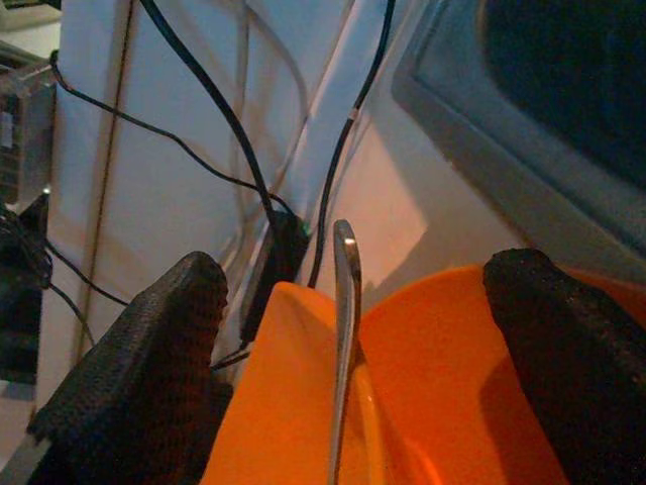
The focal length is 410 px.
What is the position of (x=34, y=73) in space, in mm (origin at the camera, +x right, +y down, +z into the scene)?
(-217, -129, 302)

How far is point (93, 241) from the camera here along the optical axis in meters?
0.407

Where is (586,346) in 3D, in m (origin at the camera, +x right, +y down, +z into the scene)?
(0.042, 0.016, 0.067)

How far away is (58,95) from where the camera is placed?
1.054ft

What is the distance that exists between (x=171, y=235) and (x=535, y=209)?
355 mm

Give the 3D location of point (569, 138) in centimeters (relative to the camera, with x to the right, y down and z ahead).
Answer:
(9.2, -4.1, 15.5)

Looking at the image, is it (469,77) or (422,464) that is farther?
(469,77)

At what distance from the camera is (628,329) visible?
6.4 cm

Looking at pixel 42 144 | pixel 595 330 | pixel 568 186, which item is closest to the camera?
pixel 595 330

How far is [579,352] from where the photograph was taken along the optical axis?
0.068 metres

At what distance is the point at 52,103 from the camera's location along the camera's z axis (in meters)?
0.323

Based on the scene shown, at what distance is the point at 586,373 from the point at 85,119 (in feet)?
1.248

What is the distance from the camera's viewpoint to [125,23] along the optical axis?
30.4cm

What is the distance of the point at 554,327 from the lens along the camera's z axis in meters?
0.075

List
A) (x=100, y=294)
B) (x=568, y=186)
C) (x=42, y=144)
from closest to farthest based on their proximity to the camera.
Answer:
(x=568, y=186) < (x=42, y=144) < (x=100, y=294)

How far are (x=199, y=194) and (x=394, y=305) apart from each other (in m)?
0.272

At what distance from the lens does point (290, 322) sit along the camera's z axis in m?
0.193

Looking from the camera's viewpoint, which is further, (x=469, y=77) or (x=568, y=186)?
(x=469, y=77)

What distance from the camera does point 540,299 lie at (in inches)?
3.07

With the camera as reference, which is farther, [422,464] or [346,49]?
[346,49]

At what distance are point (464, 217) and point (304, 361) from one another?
97 millimetres

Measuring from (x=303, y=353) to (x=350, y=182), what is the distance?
173 mm
